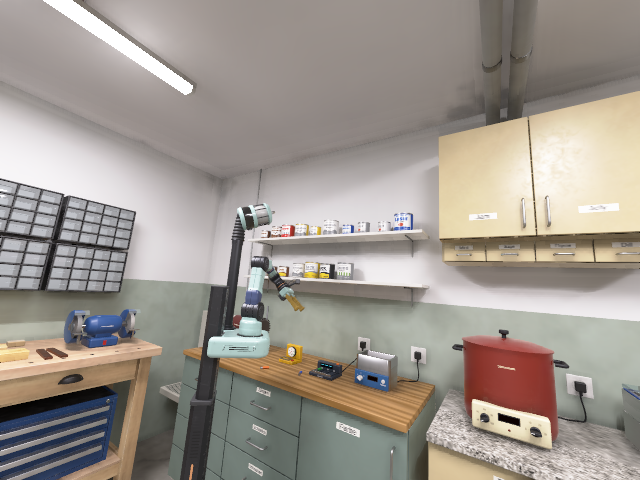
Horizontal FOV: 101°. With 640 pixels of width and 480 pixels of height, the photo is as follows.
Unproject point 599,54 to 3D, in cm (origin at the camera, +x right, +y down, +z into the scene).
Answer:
(123.2, -81.8, 117.2)

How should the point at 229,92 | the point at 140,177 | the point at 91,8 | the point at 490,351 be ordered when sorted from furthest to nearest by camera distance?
the point at 140,177 → the point at 229,92 → the point at 91,8 → the point at 490,351

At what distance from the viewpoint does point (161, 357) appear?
2334mm

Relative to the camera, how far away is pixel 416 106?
62.17 inches

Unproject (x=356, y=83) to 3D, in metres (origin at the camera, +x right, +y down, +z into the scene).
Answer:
(0.197, -0.846, 1.437)

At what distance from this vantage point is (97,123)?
2.011 metres

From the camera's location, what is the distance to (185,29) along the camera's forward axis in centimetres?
119.8

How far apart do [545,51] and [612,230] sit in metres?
0.825

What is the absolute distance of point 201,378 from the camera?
1.089 meters

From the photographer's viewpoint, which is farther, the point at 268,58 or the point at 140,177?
the point at 140,177

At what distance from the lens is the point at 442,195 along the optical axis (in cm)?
134.8

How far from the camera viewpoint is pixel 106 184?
2046mm

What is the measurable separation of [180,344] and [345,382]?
180.6cm

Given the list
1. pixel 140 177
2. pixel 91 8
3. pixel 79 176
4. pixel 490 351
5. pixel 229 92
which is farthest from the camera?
pixel 140 177

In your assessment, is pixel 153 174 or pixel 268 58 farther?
pixel 153 174

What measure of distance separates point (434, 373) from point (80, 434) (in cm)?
201.1

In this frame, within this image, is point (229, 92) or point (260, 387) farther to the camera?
point (229, 92)

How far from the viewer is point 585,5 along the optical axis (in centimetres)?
98.6

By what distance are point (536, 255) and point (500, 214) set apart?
9.11 inches

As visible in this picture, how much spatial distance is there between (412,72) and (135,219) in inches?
89.64

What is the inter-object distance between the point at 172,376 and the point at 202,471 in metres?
1.652

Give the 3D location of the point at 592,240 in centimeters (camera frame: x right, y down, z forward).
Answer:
(114.9, 0.2, 112.1)

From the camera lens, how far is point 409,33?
114.0 centimetres
